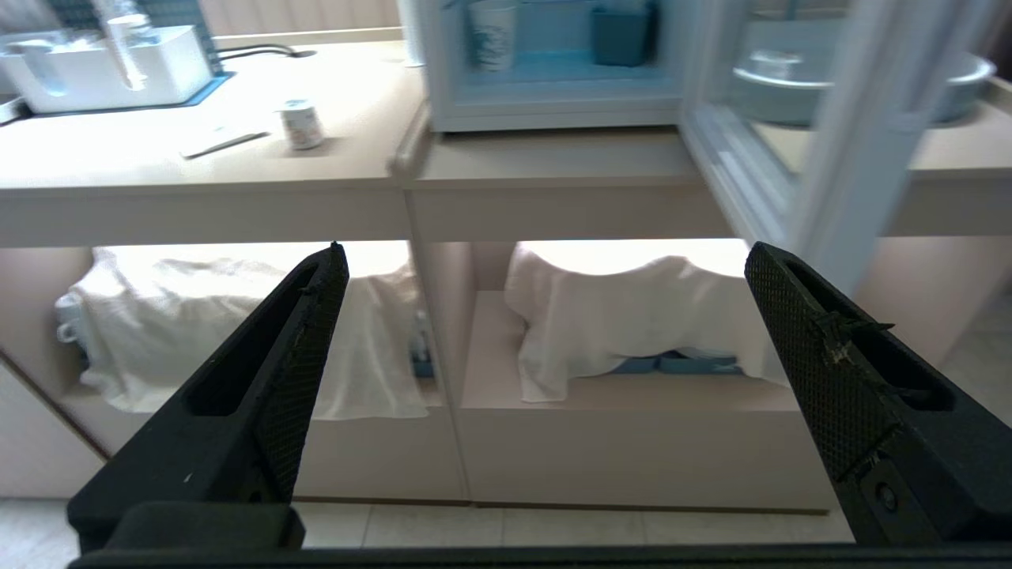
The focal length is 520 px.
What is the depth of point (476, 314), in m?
1.142
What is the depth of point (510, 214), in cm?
67.8
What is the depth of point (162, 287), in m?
1.023
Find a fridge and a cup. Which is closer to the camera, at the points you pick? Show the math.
Fridge: at (553, 63), depth ~ 79.9 cm
Cup: at (302, 124), depth ~ 71.8 cm
Comparison: 71.8 < 79.9
Closer to the camera: cup
